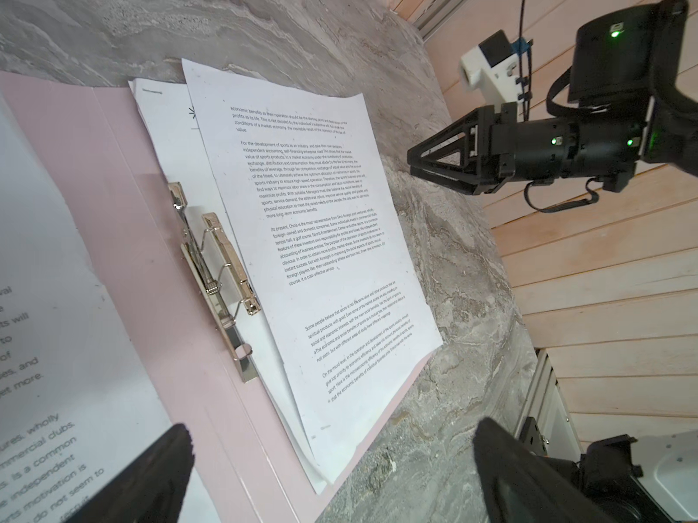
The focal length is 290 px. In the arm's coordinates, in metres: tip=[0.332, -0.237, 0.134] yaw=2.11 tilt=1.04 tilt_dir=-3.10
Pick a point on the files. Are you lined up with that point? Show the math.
Files: pixel (329, 253)
Where the gripper would land if lowered vertically: (205, 421)
Error right in the picture ≈ 0.093 m
Error up in the picture ≈ 0.131 m
Picture right, in the arm's axes = (cos(yaw), sin(yaw)) = (cos(2.11), sin(2.11)) = (-0.513, 0.858)
Picture up, in the arm's axes = (-sin(yaw), cos(yaw)) = (-0.858, -0.513)
Move = error right × picture right + error up × picture up = 0.093 × (-0.513, 0.858) + 0.131 × (-0.858, -0.513) = (-0.160, 0.013) m
New position = tip + move = (0.332, -0.237) + (-0.160, 0.013) = (0.172, -0.224) m
Distance to move = √((-0.160)² + 0.013²) = 0.161 m
Lined up (within 0.02 m)? 0.161 ≥ 0.02, so no
